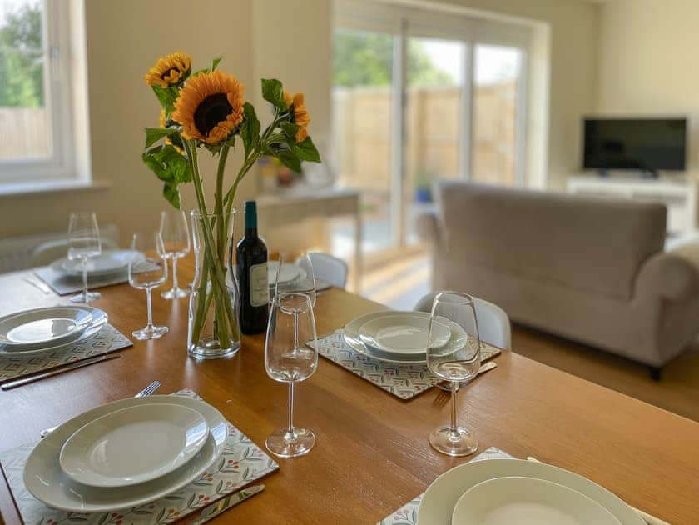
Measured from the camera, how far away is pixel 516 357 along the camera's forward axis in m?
1.29

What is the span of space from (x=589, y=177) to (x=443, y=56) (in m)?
2.16

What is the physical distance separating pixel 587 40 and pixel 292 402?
6.76 meters

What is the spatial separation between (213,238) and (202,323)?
0.61ft

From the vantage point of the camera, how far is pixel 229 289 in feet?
4.11

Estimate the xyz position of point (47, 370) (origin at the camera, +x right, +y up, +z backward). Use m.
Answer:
(-0.61, -0.22, -1.23)

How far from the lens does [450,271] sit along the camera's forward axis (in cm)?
364

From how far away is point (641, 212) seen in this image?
8.71 ft

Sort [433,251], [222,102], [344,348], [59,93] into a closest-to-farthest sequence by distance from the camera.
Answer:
[222,102] → [344,348] → [59,93] → [433,251]

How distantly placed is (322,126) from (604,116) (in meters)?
3.89

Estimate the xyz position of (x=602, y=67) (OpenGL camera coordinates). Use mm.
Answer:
(2807, 2161, -6680)

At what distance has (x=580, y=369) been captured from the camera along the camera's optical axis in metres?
2.96

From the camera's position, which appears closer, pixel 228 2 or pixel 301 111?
pixel 301 111

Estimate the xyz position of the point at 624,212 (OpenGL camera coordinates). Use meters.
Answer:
(1.23, 0.22, -2.71)

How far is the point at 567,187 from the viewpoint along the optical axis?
21.5 ft

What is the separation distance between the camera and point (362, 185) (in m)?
5.37

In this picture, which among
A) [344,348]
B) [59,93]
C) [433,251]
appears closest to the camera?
[344,348]

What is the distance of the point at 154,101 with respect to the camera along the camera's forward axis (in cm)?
321

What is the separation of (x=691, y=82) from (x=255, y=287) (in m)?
6.22

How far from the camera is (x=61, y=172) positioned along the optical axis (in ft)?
10.4

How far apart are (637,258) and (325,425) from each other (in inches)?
87.0

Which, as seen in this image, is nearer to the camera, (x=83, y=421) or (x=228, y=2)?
(x=83, y=421)

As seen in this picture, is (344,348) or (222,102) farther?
(344,348)
